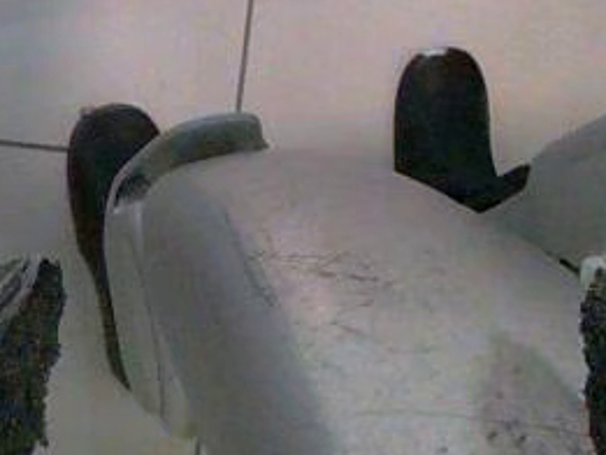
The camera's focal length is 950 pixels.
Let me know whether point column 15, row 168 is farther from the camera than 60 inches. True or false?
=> False
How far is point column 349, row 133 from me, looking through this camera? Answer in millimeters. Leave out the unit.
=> 678
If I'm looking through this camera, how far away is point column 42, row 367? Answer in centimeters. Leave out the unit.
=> 11.4
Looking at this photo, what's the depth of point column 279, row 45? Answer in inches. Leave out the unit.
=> 25.6
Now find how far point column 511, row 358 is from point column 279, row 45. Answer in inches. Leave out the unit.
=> 20.5
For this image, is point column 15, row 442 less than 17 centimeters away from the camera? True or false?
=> True
